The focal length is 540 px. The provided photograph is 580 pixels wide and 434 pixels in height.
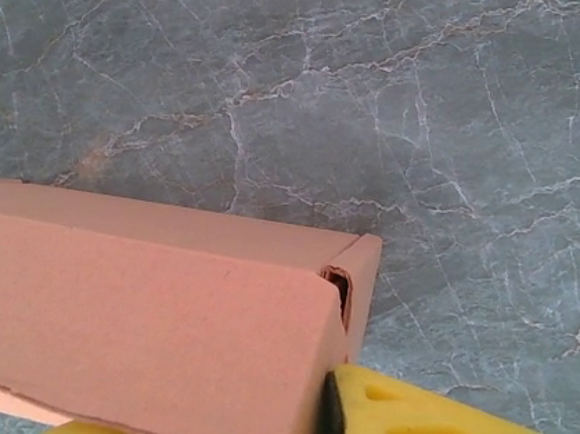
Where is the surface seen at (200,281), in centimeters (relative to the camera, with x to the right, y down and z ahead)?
(-1.4, 1.0, 8.7)

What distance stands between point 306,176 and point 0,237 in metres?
0.121

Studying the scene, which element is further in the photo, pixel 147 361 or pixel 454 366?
pixel 454 366

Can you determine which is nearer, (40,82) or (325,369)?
(325,369)

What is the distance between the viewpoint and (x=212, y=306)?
8.3 cm

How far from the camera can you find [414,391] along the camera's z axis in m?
0.081

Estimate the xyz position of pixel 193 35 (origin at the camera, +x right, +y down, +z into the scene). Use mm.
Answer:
(-38, -71, 208)

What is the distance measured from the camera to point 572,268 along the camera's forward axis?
18.5cm

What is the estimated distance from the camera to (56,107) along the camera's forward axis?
0.726 ft

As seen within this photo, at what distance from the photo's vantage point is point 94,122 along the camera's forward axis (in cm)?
21.8

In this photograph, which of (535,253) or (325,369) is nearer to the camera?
(325,369)

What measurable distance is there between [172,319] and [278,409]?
21mm

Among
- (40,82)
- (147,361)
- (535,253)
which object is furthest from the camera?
(40,82)

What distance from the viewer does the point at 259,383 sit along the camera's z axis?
0.075 meters

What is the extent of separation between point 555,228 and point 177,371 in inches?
6.05

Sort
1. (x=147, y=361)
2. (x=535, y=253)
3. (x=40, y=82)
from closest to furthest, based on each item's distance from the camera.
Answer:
(x=147, y=361), (x=535, y=253), (x=40, y=82)

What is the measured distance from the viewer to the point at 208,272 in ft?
0.288

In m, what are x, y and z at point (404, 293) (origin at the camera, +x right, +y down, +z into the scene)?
(0.041, 0.027, 0.197)

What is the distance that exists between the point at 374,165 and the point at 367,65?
0.036 m

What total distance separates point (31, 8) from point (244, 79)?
0.327ft

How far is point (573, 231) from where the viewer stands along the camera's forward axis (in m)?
0.184

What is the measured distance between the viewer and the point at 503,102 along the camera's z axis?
0.186 meters
